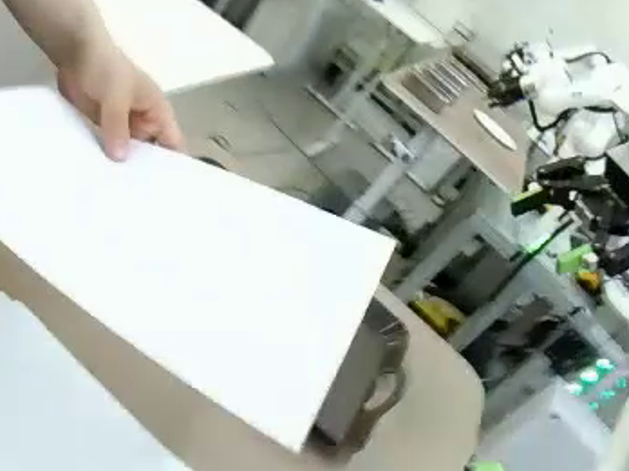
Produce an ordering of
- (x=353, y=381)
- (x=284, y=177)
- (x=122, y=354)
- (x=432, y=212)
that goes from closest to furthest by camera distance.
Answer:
(x=122, y=354) < (x=353, y=381) < (x=284, y=177) < (x=432, y=212)

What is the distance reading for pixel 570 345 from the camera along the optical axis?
7.443ft

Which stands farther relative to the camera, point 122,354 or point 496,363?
point 496,363

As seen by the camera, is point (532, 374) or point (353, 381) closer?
point (353, 381)

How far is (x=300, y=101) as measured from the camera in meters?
3.675

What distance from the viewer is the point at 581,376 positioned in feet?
7.451

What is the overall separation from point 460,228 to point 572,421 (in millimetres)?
770

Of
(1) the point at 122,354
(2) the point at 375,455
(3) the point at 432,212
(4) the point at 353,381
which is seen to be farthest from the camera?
(3) the point at 432,212

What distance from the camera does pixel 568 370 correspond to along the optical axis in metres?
2.265

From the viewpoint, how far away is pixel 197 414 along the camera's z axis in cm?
59.2

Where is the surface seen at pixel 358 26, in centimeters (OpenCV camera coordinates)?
(30.4, -137.6, 413.5)

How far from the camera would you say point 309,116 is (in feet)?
11.798

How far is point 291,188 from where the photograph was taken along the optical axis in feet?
9.325

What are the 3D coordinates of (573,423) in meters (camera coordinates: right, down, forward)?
(0.902, 0.623, 2.057)

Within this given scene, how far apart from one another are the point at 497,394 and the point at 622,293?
597 millimetres

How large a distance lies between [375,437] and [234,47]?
3.111 ft

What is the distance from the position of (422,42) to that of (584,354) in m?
1.726

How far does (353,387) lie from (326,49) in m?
3.628

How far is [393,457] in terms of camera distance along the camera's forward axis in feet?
2.375

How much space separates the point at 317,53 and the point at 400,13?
84.8 centimetres

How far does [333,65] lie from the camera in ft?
13.904

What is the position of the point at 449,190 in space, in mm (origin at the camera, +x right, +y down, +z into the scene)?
(774, -266, 3694)

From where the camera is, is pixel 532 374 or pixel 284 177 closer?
pixel 532 374
